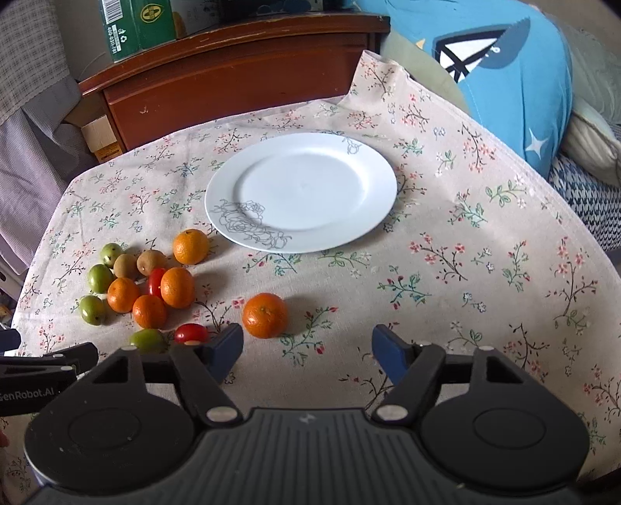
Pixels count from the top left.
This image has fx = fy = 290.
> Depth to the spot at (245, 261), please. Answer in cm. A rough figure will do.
25 centimetres.
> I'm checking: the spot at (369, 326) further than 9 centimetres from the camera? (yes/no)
Yes.
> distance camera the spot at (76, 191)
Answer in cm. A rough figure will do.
37 centimetres.
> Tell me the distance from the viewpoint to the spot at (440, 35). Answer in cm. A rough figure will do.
22 centimetres.
